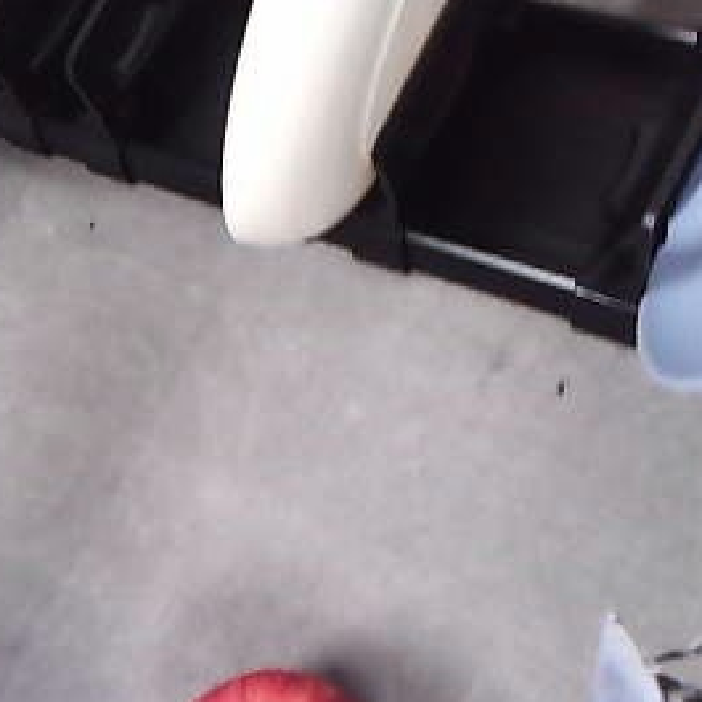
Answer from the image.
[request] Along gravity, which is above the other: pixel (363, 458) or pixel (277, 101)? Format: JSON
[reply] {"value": "pixel (277, 101)"}
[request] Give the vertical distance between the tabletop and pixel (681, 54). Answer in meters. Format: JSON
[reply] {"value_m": 0.017}
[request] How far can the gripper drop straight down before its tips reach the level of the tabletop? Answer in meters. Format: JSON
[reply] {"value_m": 0.288}
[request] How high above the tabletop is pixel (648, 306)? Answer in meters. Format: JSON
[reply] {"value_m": 0.028}
